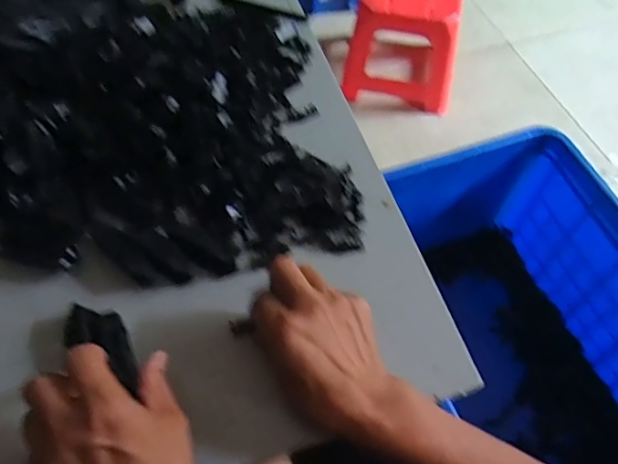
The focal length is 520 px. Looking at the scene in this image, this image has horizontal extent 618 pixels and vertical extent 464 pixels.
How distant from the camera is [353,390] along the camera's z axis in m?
0.337

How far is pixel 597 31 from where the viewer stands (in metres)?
1.613

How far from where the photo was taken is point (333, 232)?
18.05 inches

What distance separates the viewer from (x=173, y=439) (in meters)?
0.320

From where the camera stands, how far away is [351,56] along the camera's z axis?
1.312 metres

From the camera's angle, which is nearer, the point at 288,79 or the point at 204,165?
the point at 204,165

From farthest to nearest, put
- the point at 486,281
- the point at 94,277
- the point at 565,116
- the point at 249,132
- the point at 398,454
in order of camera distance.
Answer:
1. the point at 565,116
2. the point at 486,281
3. the point at 249,132
4. the point at 94,277
5. the point at 398,454

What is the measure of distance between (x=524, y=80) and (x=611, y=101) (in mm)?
410

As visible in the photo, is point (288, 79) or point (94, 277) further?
point (288, 79)

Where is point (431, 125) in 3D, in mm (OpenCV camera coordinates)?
(354, -307, 1496)

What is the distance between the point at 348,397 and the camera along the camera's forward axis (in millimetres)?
336

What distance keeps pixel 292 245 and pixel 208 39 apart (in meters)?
0.241

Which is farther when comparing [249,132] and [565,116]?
[565,116]

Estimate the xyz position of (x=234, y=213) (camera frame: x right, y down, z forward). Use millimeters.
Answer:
(-64, -16, 458)

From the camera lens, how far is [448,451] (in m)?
0.334

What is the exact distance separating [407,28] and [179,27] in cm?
78.6

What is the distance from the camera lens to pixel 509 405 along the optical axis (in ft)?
3.117

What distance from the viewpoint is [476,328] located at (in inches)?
39.12

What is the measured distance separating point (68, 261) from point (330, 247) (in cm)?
21.2

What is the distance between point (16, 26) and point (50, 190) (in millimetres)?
166

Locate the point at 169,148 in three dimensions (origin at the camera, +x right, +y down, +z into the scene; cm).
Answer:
(-12.2, -7.3, 46.5)

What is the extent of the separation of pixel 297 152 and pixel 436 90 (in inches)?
35.44

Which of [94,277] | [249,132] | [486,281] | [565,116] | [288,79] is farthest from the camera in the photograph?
[565,116]
